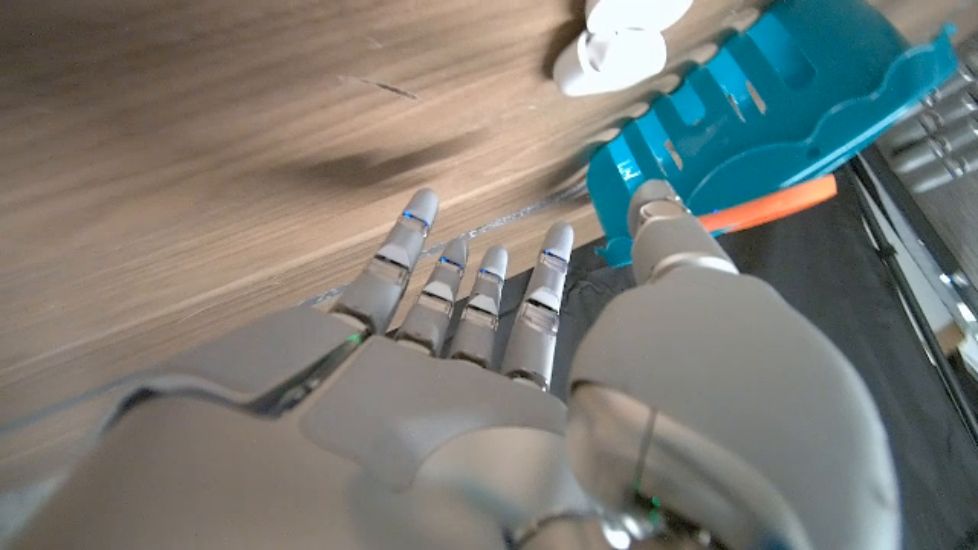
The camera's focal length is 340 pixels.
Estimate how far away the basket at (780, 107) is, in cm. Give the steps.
True span ~ 10.1 cm
Opposite edges: (712, 57), (807, 179)
Span in pixels = sqrt((807 - 712)**2 + (179 - 57)**2) = 155 px
Depth = focal length * true span / span in pixels = 340 * 10.1 / 155 = 22.2 cm
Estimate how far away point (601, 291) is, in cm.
64.3
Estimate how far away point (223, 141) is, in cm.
14.2
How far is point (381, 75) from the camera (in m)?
0.146
